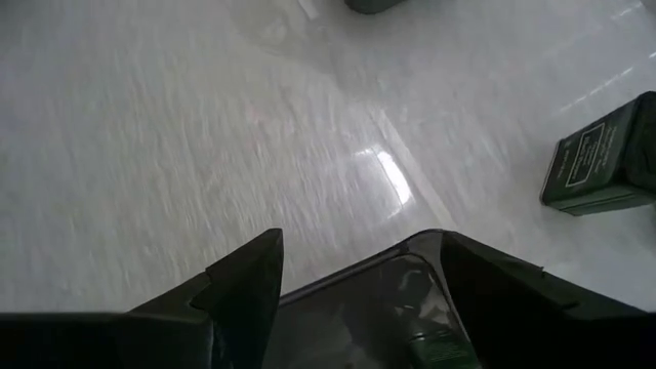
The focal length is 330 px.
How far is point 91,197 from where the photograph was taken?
287 mm

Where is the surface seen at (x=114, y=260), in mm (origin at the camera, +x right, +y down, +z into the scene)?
(-181, 62, 273)

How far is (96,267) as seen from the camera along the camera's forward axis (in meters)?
0.273

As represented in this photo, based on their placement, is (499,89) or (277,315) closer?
(277,315)

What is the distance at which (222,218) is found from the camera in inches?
10.73

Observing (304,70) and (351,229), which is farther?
(304,70)

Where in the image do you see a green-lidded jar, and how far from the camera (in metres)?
[441,353], 0.234 metres

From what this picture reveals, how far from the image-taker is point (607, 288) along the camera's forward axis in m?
0.239

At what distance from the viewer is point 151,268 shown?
26.9 cm

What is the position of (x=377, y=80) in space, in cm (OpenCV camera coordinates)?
(3.9, -9.1, 28.7)

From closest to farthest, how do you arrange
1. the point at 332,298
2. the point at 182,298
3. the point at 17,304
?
the point at 182,298 < the point at 332,298 < the point at 17,304

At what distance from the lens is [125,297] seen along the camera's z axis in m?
0.266

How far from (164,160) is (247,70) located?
10.9 centimetres

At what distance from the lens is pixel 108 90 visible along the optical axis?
0.307 metres

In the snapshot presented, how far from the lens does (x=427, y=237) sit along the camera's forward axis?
25.4 centimetres

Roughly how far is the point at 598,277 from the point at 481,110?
15.2cm
